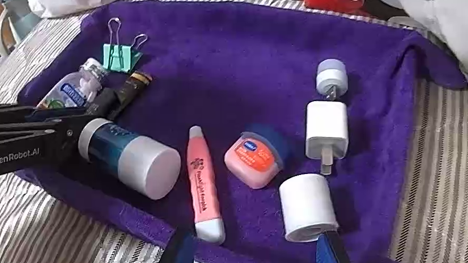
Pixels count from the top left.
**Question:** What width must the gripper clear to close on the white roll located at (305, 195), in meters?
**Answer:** 0.027 meters.

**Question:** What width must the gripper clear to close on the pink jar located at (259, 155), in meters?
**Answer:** 0.034 meters.

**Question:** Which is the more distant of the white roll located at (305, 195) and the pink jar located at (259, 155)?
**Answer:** The pink jar.

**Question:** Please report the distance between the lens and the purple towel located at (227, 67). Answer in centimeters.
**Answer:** 27.2 centimeters.

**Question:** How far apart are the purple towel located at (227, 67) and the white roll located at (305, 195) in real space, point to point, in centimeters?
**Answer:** 14.9 centimeters.

